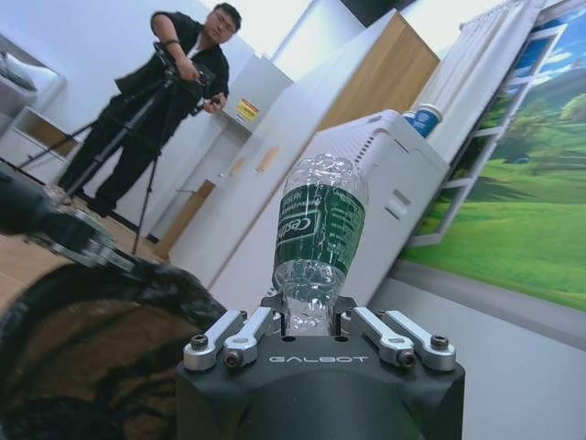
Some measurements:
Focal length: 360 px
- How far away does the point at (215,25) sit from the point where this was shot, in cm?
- 212.5 centimetres
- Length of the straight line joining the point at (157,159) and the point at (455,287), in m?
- 1.886 metres
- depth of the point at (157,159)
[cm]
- 227.2 centimetres
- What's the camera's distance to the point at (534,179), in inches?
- 43.7 inches
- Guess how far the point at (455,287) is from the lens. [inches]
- 43.7 inches
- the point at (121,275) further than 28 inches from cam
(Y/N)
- N
